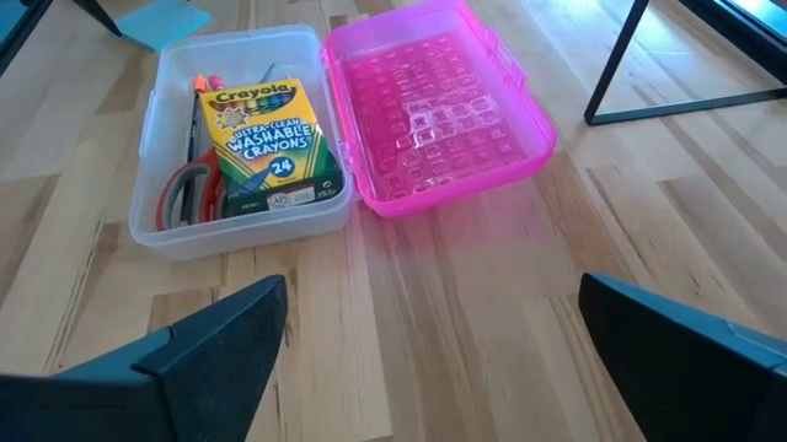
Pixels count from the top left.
**Question:** left or right to line up w/ the yellow-green crayon box at 279,166? Use a full sentence.
**Answer:** Relative to the gripper, the yellow-green crayon box at 279,166 is on the left.

**Question:** How far does the red-handled scissors at 209,194 sit to either side of the jaws? Use a full sentence.
**Answer:** I need to move sideways to line up with the red-handled scissors at 209,194, and the move is 0.139 m to the left.

**Question:** In the direction the fingers point, how far is the red-handled scissors at 209,194 ahead of the jaws? Use a full sentence.
**Answer:** To be level with the red-handled scissors at 209,194, the gripper must still advance 0.161 m.

